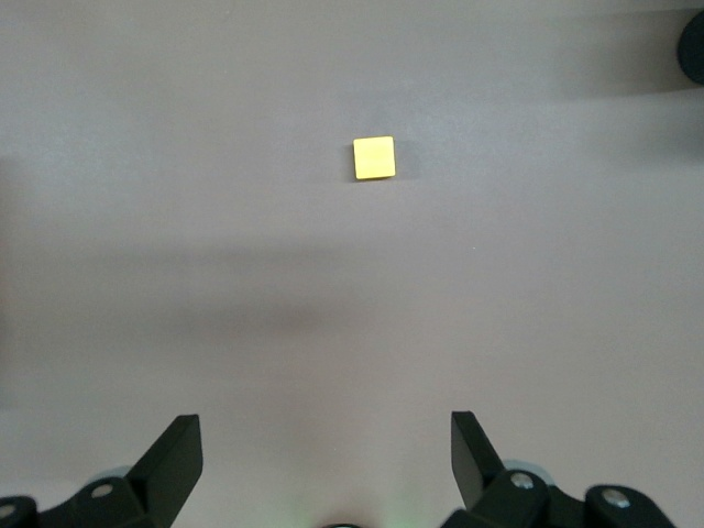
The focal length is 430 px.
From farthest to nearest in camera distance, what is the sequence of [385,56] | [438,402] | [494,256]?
[438,402], [494,256], [385,56]

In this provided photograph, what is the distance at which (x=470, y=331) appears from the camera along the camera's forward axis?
0.626m

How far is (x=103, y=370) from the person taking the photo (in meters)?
0.655

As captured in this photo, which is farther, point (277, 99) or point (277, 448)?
point (277, 448)

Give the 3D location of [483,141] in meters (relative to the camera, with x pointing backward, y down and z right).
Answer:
(-0.575, -0.168, 0.174)

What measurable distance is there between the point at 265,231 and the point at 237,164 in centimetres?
10.0

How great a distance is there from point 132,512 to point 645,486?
2.686ft

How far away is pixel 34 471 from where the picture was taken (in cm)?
69.2

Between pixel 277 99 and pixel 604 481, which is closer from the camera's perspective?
pixel 277 99

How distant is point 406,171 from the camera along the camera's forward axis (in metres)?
0.586

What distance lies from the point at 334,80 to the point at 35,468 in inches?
30.36

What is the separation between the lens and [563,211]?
589mm

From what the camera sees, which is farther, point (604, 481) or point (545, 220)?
point (604, 481)

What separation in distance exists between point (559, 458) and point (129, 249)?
72.8 cm

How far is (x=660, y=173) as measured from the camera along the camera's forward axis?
22.63 inches

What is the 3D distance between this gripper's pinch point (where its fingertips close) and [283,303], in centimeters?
47.1

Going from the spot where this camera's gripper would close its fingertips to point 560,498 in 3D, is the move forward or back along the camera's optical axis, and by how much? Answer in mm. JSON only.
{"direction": "back", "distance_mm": 60}

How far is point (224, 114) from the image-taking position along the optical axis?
0.578 m

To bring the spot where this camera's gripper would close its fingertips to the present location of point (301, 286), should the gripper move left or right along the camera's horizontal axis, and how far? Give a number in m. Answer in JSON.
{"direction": "left", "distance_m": 0.066}

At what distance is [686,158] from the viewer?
570 millimetres

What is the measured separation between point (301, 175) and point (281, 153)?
4.1 centimetres

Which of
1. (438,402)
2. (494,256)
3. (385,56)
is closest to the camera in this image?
(385,56)

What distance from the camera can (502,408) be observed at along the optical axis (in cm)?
64.8

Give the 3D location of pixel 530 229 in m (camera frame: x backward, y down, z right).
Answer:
(-0.595, -0.051, 0.247)

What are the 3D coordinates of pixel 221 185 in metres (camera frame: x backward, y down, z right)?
(-0.596, -0.113, -0.187)

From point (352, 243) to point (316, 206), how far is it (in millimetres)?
73

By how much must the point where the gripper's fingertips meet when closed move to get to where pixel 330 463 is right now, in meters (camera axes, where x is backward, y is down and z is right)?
(-0.510, 0.255, -0.028)
